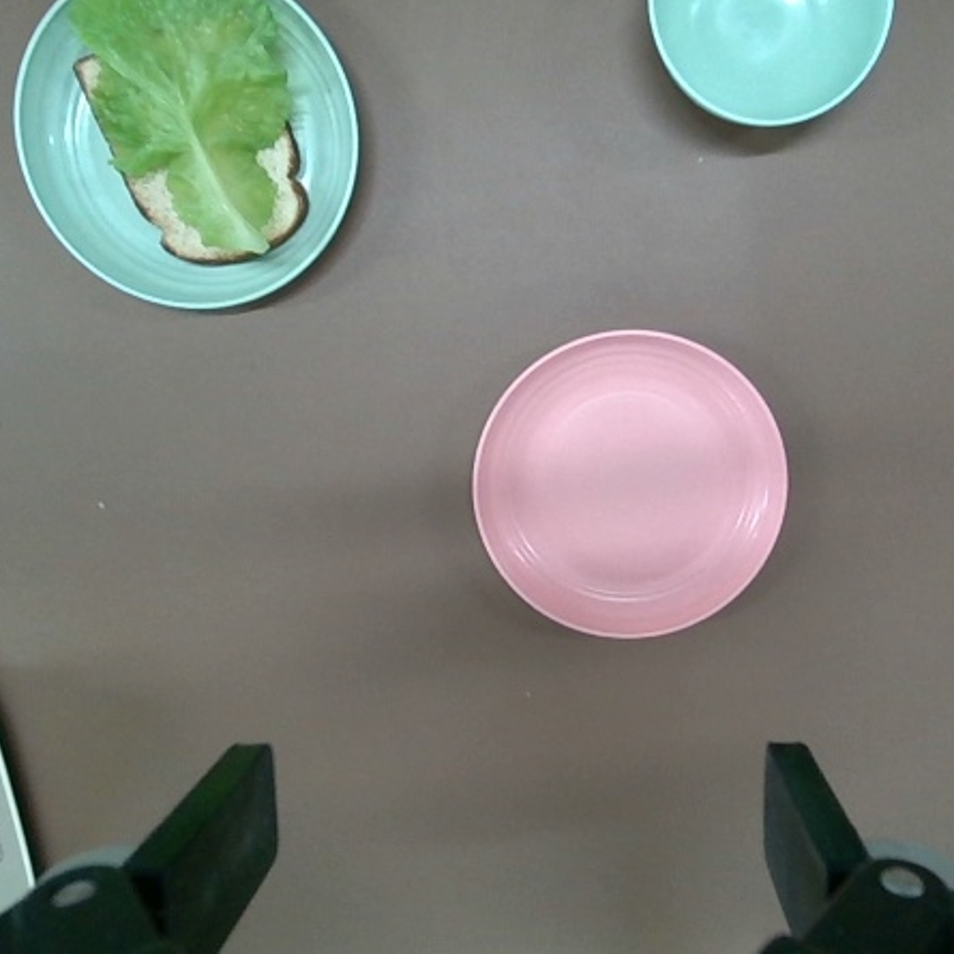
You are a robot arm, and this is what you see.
After flipping this image so top swaps with bottom, is the blue plate seen at (770, 16) on the left or right?
=> right
Nudging the blue plate seen at (770, 16) so it sits further from the image's vertical centre line means moving it which way, right or left?
=> right
